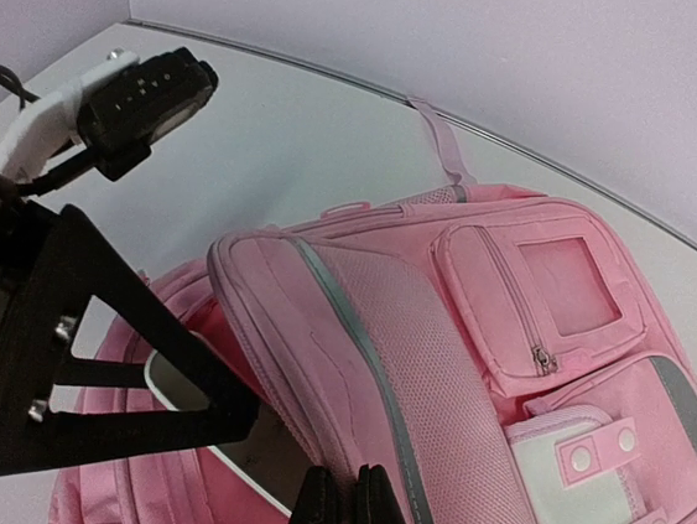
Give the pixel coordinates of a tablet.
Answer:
[268, 458]

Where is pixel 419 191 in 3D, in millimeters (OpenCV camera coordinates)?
(72, -72, 427)

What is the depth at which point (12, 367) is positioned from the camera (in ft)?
0.241

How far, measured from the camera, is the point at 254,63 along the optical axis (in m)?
0.524

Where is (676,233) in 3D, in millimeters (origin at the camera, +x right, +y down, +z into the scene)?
(493, -45, 510)

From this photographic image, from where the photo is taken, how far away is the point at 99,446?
0.296ft

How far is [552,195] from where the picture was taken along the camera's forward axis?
46.2 centimetres

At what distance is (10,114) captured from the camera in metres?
0.417

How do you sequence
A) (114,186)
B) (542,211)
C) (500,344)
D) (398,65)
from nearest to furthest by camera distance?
1. (500,344)
2. (542,211)
3. (114,186)
4. (398,65)

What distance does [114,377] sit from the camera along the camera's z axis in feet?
0.530

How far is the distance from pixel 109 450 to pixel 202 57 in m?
0.559

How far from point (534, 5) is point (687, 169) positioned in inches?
11.90

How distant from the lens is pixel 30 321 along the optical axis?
0.077 metres

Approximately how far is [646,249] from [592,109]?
7.42 inches

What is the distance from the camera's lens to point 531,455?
0.189 m

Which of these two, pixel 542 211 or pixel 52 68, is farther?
pixel 52 68

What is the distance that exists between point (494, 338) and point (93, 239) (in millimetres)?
201

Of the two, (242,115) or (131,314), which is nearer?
(131,314)
